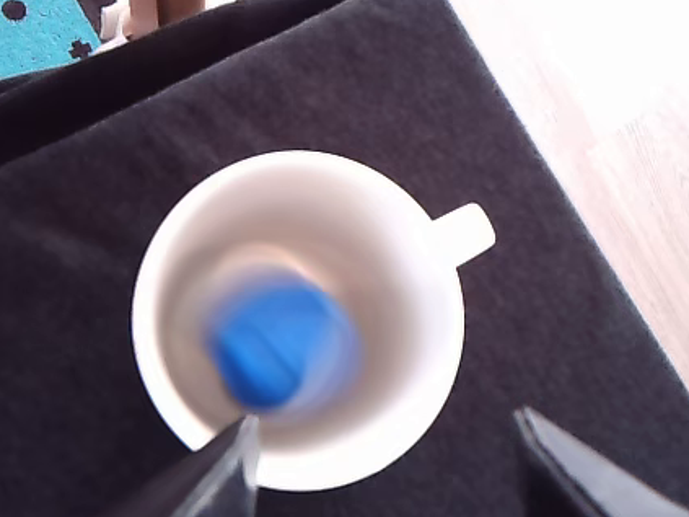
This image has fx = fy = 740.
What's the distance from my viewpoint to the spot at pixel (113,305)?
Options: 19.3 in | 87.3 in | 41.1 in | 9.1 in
9.1 in
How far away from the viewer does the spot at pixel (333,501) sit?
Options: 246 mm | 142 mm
246 mm
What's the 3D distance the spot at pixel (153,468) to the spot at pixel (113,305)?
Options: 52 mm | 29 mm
52 mm
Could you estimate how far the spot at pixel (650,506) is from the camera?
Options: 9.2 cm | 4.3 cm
9.2 cm
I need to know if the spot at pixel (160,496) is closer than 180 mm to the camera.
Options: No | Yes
Yes
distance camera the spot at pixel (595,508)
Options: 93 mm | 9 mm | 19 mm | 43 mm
93 mm
